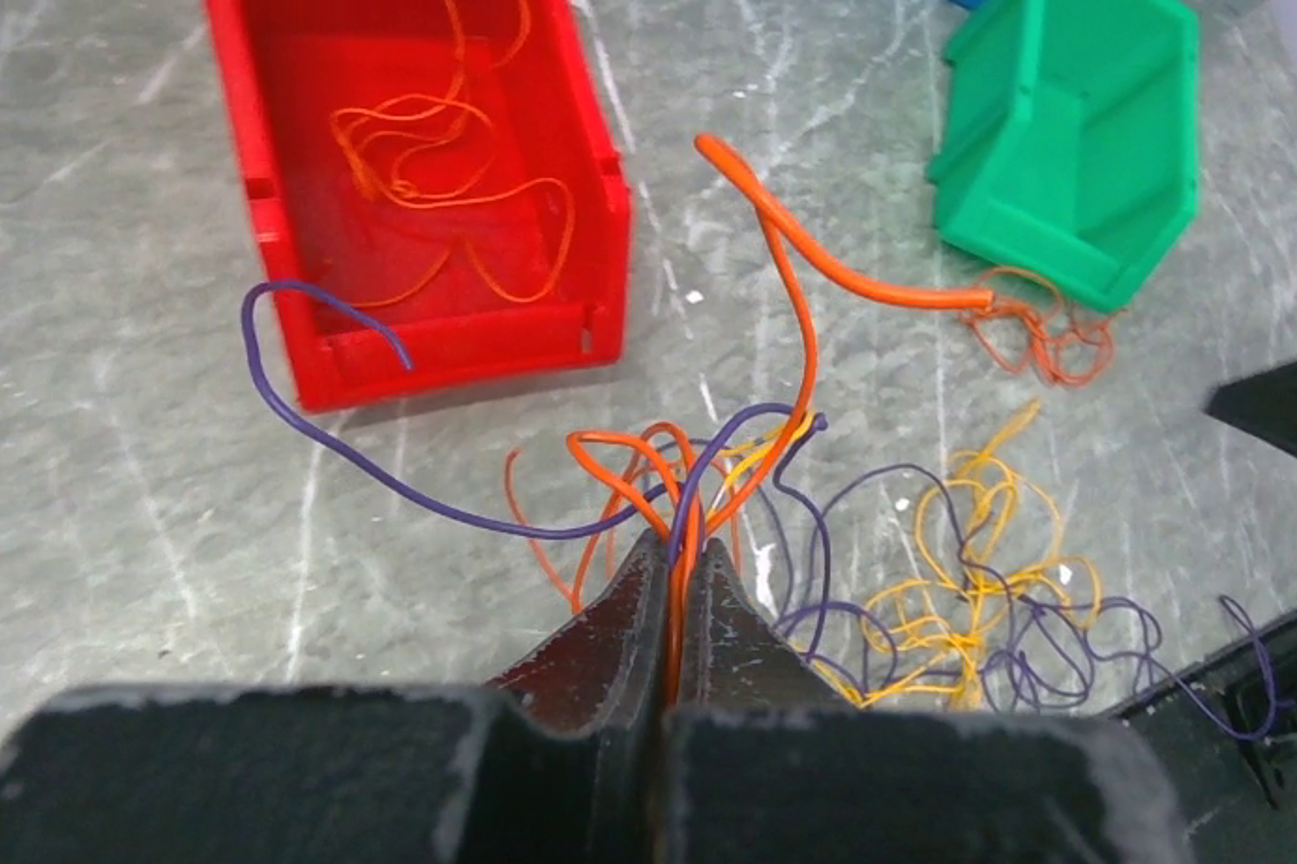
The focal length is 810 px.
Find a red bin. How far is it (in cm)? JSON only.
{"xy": [456, 349], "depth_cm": 29.2}
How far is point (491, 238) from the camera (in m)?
0.344
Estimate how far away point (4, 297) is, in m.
0.275
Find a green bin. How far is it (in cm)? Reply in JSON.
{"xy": [1056, 178], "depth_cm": 50.0}
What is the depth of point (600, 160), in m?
0.288
